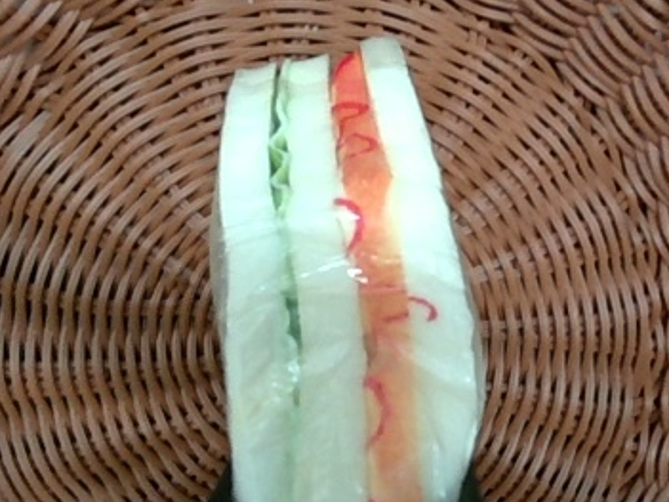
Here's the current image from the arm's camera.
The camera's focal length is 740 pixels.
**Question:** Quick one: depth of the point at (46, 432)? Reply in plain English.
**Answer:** The camera sees the point at (46, 432) at a depth of 9.2 inches.

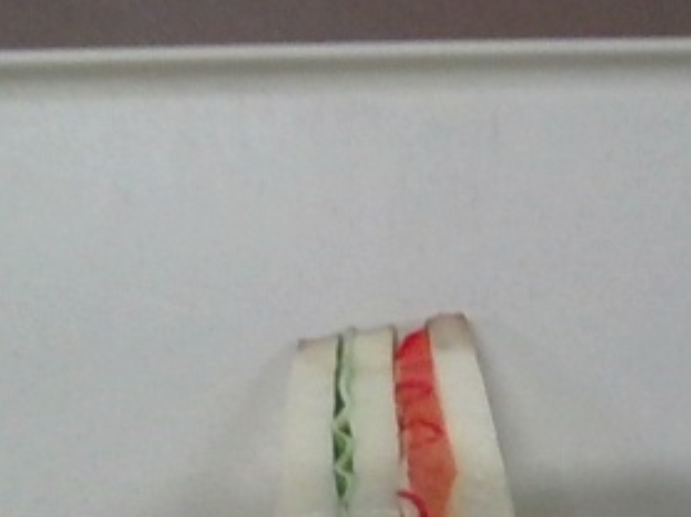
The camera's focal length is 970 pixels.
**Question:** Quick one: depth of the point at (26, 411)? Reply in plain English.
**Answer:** The camera sees the point at (26, 411) at a depth of 10.3 inches.

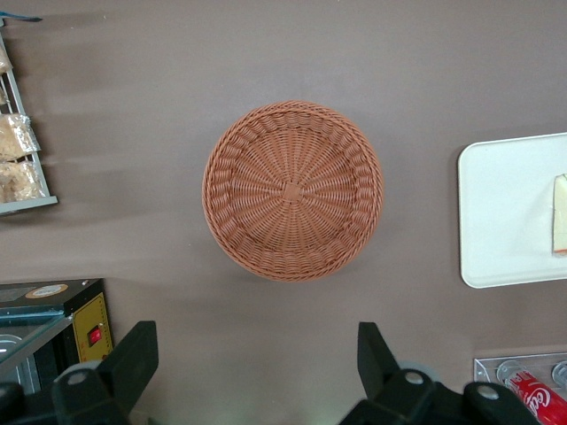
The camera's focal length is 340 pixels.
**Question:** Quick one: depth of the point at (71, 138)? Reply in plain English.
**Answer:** The camera sees the point at (71, 138) at a depth of 23.5 inches.

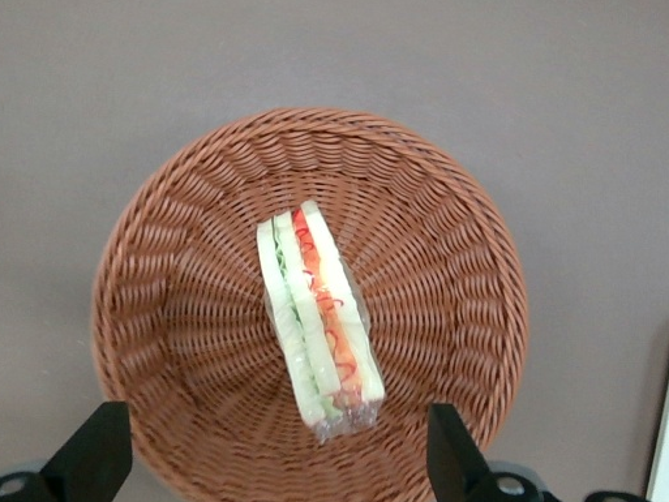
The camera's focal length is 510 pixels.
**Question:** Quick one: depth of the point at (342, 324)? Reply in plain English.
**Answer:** The camera sees the point at (342, 324) at a depth of 11.3 inches.

